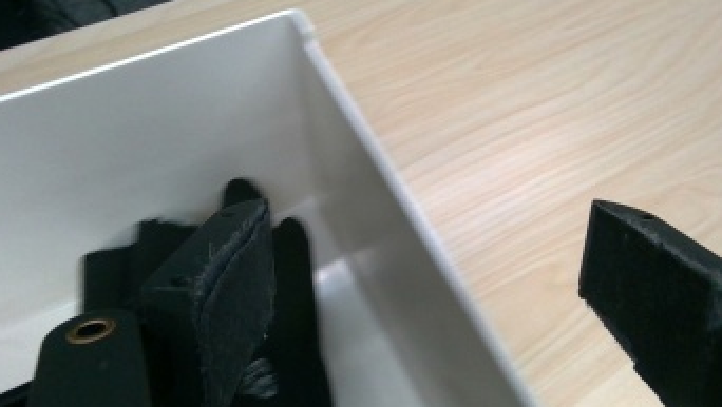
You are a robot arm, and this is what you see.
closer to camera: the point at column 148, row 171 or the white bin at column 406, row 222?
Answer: white bin at column 406, row 222
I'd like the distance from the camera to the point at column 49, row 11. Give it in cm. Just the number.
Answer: 132.3
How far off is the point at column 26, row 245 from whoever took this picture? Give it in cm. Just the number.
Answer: 22.3
